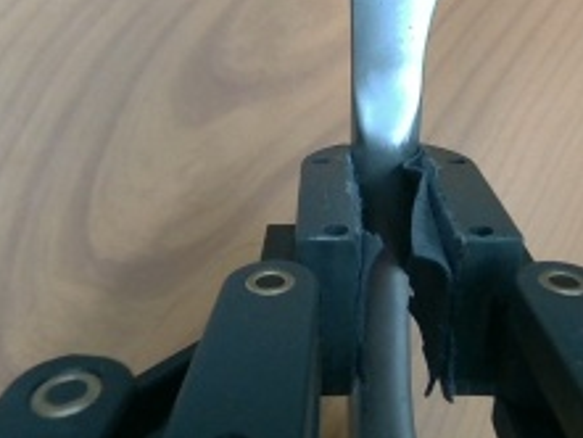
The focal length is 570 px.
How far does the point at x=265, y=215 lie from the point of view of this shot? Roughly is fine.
15 centimeters

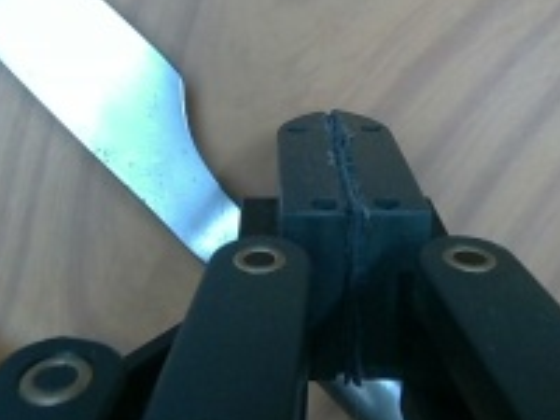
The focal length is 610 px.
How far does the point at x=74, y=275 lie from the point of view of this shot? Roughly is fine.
11 centimeters

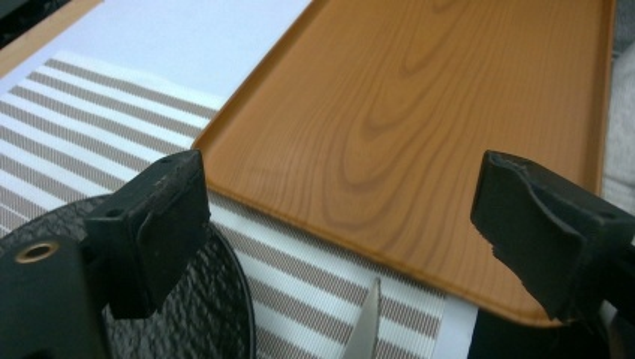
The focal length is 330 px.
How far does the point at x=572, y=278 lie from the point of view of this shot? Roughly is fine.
7 centimeters

